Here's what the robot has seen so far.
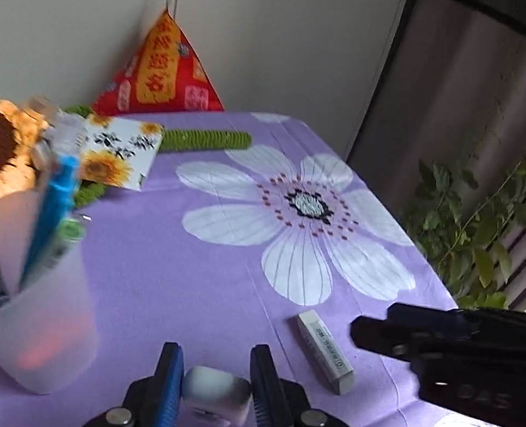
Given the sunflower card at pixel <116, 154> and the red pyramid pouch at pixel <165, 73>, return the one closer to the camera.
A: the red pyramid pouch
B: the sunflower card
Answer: B
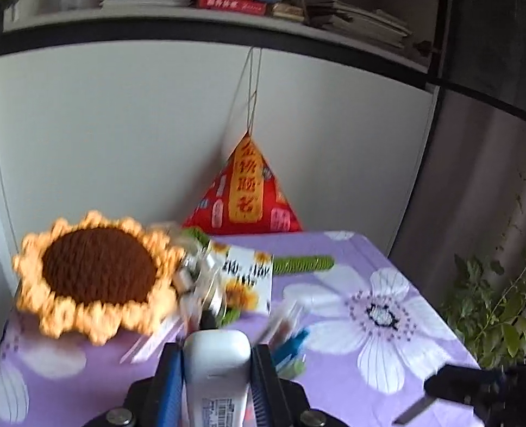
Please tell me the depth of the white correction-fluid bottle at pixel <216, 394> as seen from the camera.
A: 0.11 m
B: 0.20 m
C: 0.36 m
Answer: A
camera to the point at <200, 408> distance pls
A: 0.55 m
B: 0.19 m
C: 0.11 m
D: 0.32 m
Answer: C
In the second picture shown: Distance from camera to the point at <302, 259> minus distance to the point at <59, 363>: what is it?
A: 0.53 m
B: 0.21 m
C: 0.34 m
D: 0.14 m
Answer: B
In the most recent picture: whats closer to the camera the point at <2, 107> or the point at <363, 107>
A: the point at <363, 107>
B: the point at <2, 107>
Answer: B
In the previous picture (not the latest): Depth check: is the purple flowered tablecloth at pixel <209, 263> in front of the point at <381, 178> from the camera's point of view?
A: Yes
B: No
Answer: A
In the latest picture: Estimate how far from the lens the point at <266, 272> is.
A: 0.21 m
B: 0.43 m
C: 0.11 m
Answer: B
